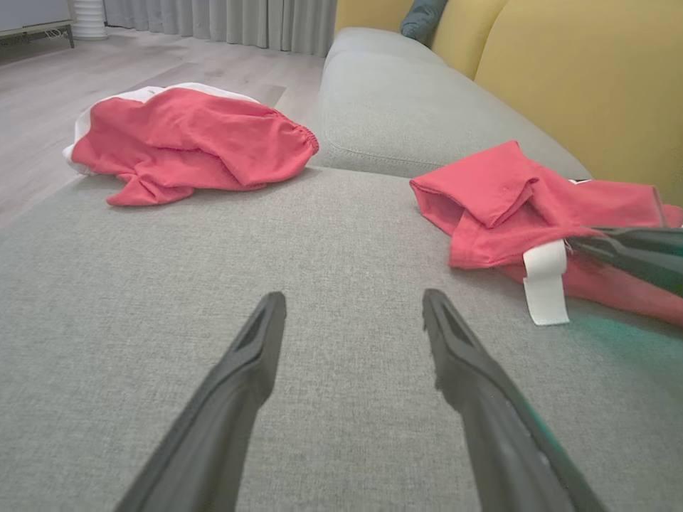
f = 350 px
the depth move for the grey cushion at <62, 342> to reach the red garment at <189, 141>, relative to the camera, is farther
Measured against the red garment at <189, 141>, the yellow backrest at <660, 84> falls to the right in the image.
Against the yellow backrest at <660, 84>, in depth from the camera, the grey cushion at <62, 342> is closer.
